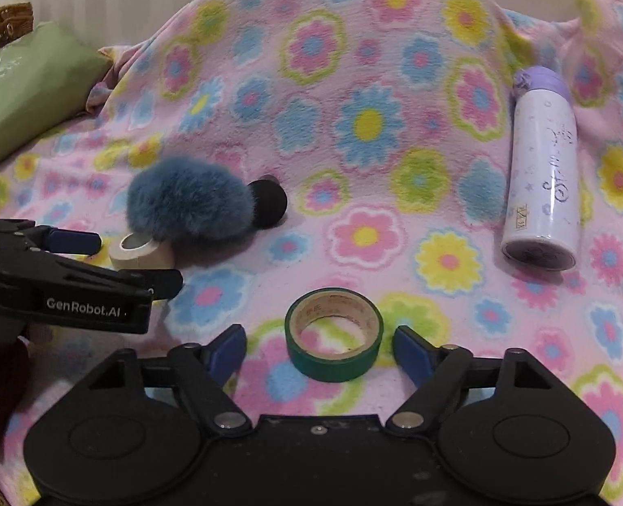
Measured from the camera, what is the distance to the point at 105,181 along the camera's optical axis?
0.297m

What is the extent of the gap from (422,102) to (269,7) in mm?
196

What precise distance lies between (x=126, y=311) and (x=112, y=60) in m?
0.514

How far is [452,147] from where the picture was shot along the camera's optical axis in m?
0.224

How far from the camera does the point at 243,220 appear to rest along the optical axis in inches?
7.94

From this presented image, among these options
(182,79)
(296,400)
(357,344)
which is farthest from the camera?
(182,79)

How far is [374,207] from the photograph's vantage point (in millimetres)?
252

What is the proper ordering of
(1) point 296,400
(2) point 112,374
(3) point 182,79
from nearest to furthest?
(2) point 112,374 < (1) point 296,400 < (3) point 182,79

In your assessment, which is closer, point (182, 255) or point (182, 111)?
point (182, 255)

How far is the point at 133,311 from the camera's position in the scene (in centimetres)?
12.1

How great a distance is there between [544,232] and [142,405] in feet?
0.737

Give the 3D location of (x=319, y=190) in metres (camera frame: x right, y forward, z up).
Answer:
(0.007, 0.269, 0.056)

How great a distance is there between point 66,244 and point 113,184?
14.3 centimetres

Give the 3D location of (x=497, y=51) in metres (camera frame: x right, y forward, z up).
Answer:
(0.174, 0.202, 0.195)

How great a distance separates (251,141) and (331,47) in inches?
4.82

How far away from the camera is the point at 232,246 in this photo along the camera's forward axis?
22.1cm

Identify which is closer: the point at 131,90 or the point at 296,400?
the point at 296,400

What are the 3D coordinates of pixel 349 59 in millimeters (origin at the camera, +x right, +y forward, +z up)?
(34, 239, 179)

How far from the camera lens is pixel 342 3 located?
223 mm

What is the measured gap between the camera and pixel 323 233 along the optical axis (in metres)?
0.233

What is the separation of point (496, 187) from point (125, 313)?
0.268 meters

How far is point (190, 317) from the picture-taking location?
0.167m

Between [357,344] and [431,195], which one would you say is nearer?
[357,344]
